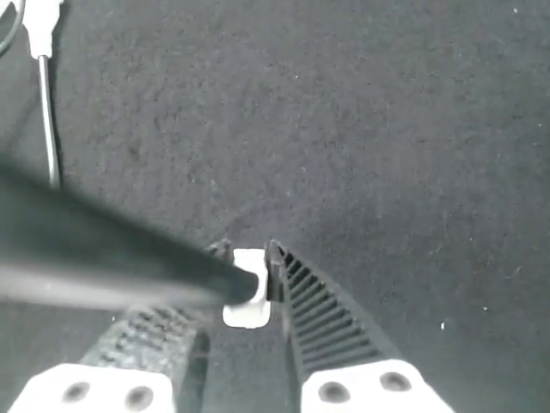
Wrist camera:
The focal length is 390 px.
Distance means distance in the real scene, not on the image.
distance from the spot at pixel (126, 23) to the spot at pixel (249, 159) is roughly 4.0 inches
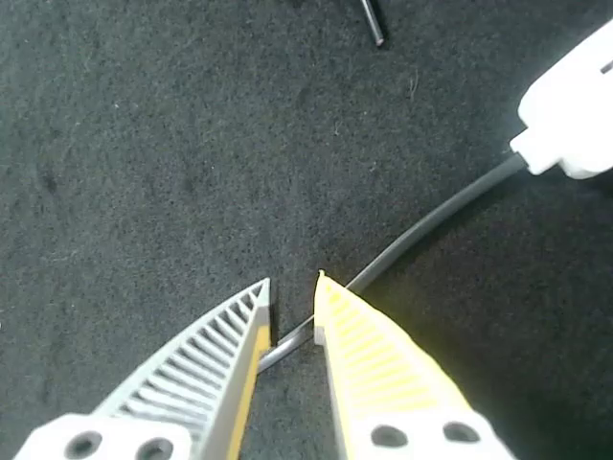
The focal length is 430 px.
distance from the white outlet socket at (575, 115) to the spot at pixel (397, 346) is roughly 2.7 inches
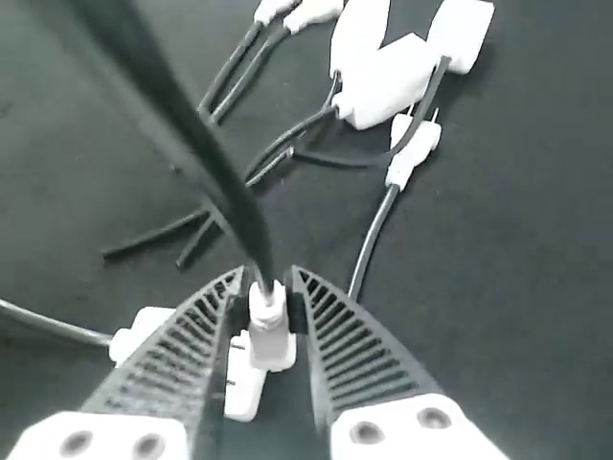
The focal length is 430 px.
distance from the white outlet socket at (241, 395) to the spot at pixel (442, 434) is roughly 3.6 inches
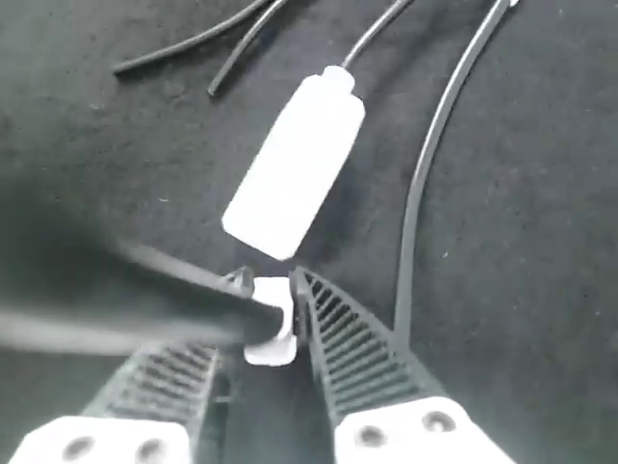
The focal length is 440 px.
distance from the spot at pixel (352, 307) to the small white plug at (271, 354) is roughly 1.0 inches
